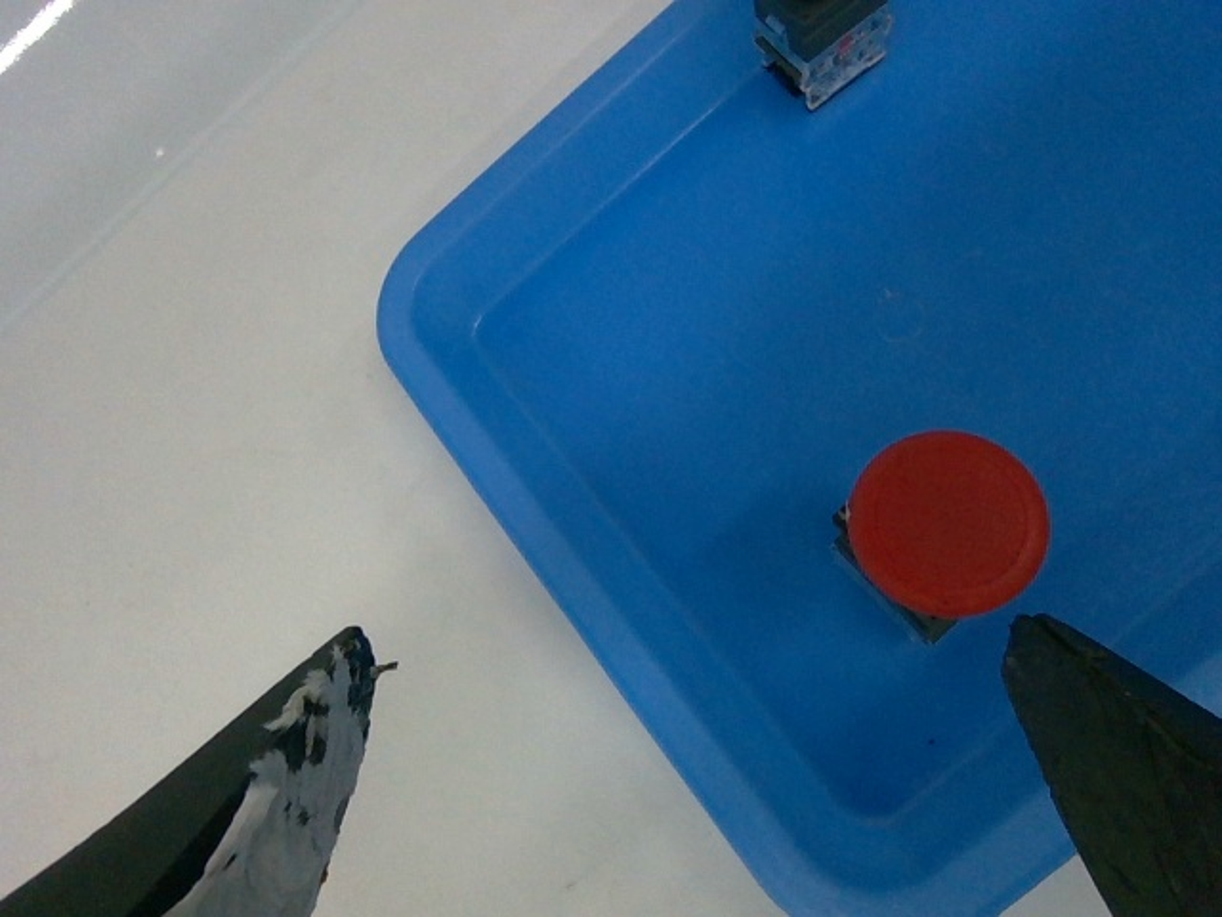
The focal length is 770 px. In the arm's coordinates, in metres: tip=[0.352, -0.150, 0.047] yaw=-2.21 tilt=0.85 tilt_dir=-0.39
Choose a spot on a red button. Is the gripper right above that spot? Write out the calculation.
Red button: at (949, 522)
Where the gripper would land: (793, 673)
Error right in the picture ≈ 0.040 m
Error up in the picture ≈ 0.026 m
Picture right, in the arm's axes = (cos(yaw), sin(yaw)) = (cos(-2.21), sin(-2.21)) = (-0.597, -0.803)
Picture up, in the arm's axes = (-sin(yaw), cos(yaw)) = (0.803, -0.597)
Move = error right * picture right + error up * picture up = 0.040 * (-0.597, -0.803) + 0.026 * (0.803, -0.597) = (-0.003, -0.048) m
Target = tip + move = (0.352, -0.150) + (-0.003, -0.048) = (0.349, -0.198) m
Length of the move = sqrt((-0.003)^2 + (-0.048)^2) = 0.048 m
Lined up (within 0.02 m)? 0.048 >= 0.02, so no
